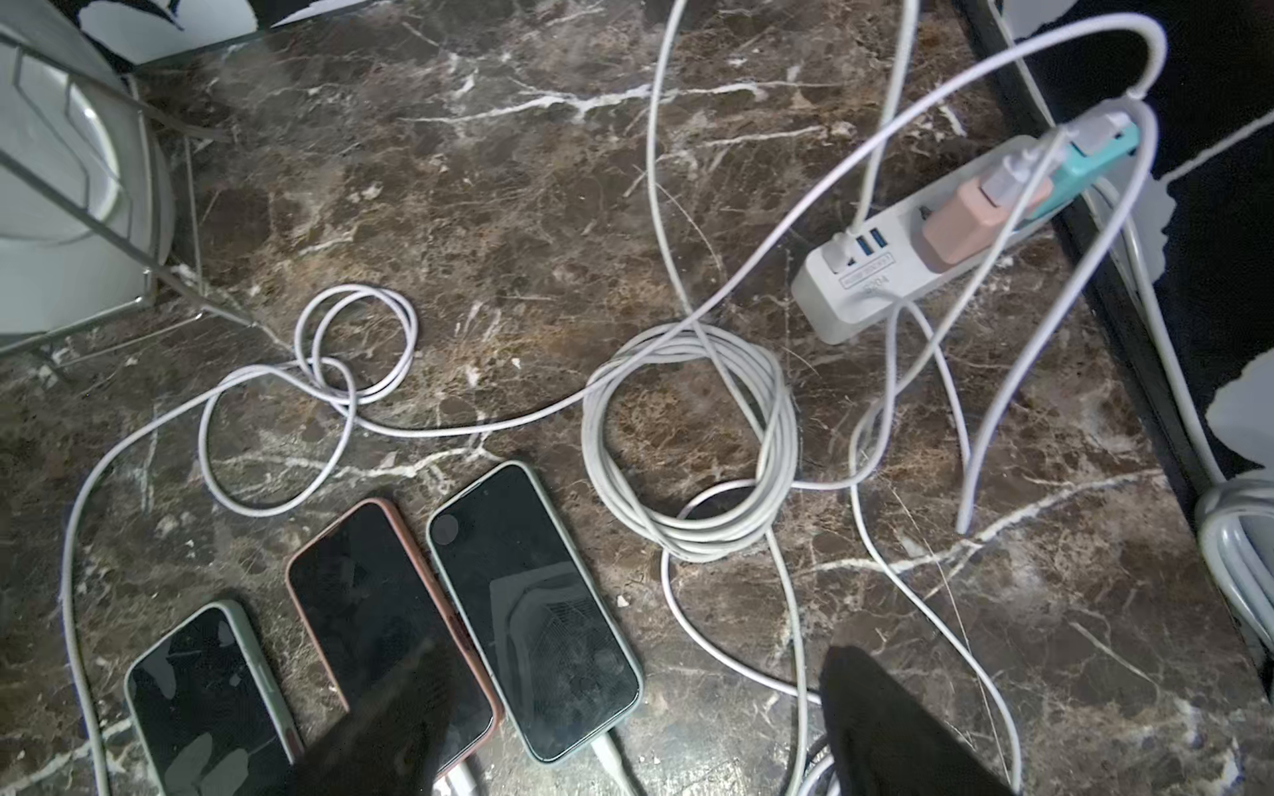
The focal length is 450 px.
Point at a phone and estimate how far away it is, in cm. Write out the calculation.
Pixel: (555, 651)
Edge pixels: (476, 641), (591, 579)
Span in pixels = √((591 - 476)² + (641 - 579)²) = 131 px
True span ≈ 7.4 cm
Depth = focal length × true span / span in pixels = 450 × 7.4 / 131 = 25.4 cm
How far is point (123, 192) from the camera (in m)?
0.272
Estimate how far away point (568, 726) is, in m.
0.244
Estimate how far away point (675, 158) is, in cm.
32.1
